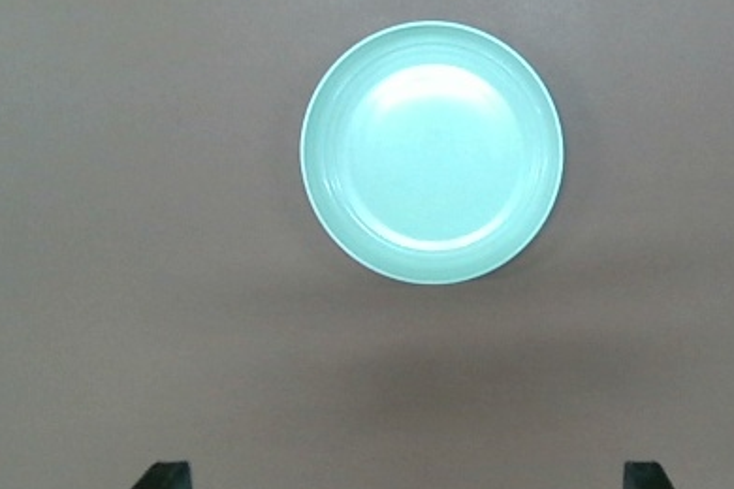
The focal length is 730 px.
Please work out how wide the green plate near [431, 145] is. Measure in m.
0.195m
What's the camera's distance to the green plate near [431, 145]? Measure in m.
0.566m
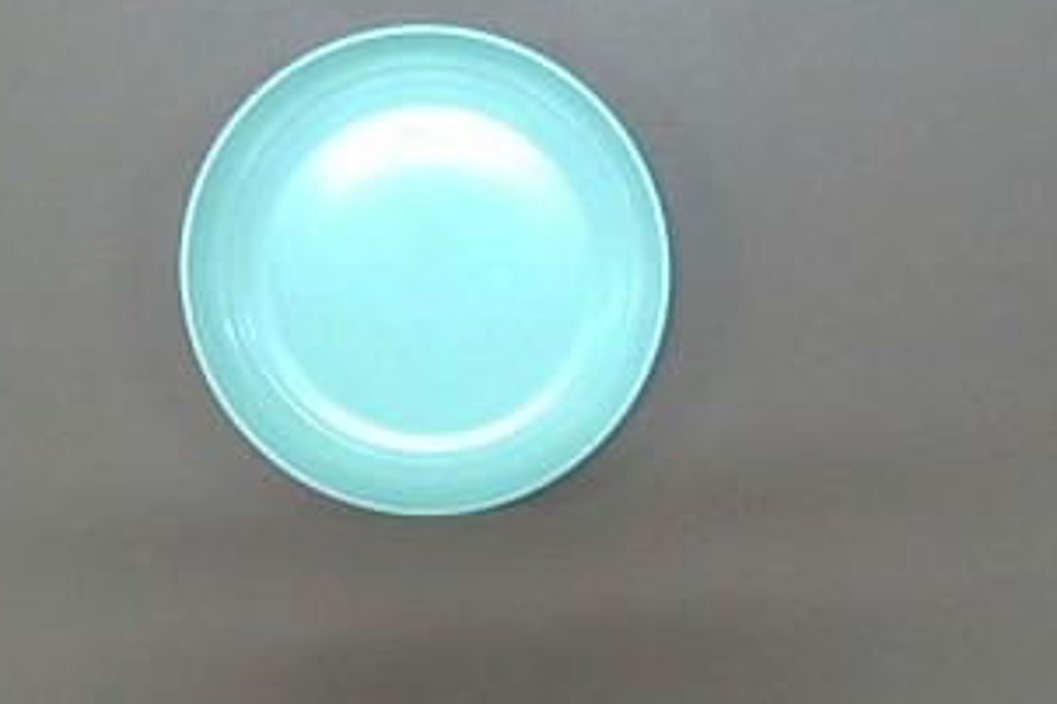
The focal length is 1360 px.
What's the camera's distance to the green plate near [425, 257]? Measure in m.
0.566m
